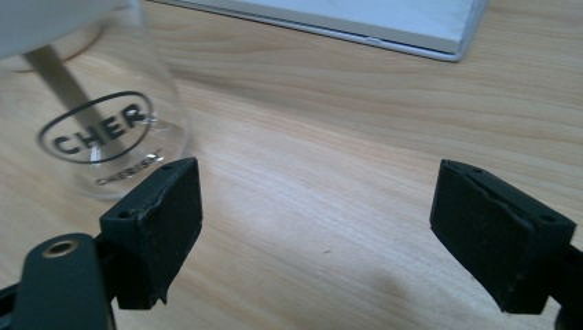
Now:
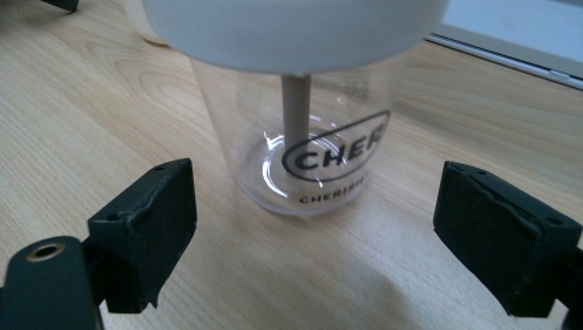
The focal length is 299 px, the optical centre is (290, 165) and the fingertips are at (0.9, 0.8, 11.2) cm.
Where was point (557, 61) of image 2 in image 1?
[372, 29]
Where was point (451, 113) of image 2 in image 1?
[279, 86]
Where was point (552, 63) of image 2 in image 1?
[368, 31]
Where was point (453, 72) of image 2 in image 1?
[288, 50]
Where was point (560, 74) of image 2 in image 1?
[374, 39]
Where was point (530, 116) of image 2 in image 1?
[347, 79]
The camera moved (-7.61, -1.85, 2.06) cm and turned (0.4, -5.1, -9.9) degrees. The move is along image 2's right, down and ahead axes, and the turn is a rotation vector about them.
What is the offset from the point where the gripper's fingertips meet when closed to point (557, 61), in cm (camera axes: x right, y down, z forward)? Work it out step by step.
Same point in image 1: (372, 29)
Lens distortion: small
Without the rotation = (372, 29) rotated by (-0.4, 5.1, 9.9) degrees = (424, 46)
Shift in x = 424 − 557 = -133 px
Pixels from centre = 424 − 290 = 134 px
Depth = (focal length × move right − pixels from centre × move ahead) ÷ shift = (299 × (-7.61) − 134 × 2.06) ÷ (-133) = (-2275.39 − 276.04) ÷ (-133) = -2551.43 ÷ (-133) = 19.2 cm
Right of the camera ≈ 17.3 cm
Down from the camera ≈ -6.8 cm
From the fingertips = (right, down, depth) − fingertips = (17.3, -6.8, 19.2) − (0.9, 0.8, 11.2) = (16.4, -7.6, 8.0) cm
If I closed now, would that point be between the fingertips? no
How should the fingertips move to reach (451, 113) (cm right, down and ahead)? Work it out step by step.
Same point in image 1: (279, 86)
Lens distortion: small
Without the rotation = (279, 86) rotated by (-0.4, 5.1, 9.9) degrees = (319, 90)
Shift in x = 319 − 451 = -132 px
Pixels from centre = 319 − 290 = 29 px
Depth = (focal length × move right − pixels from centre × move ahead) ÷ shift = (299 × (-7.61) − 29 × 2.06) ÷ (-132) = (-2275.39 − 59.74) ÷ (-132) = -2335.13 ÷ (-132) = 17.7 cm
Right of the camera = (x − centre x) × depth ÷ focal length = (451 − 290) × 17.7 ÷ 299 = 9.5 cm
Down from the camera = (y − centre y) × depth ÷ focal length = (113 − 165) × 17.7 ÷ 299 = -3.1 cm
From the fingertips = (right, down, depth) − fingertips = (9.5, -3.1, 17.7) − (0.9, 0.8, 11.2) = (8.6, -3.9, 6.5) cm
If I closed now, would that point be between the fingertips? no
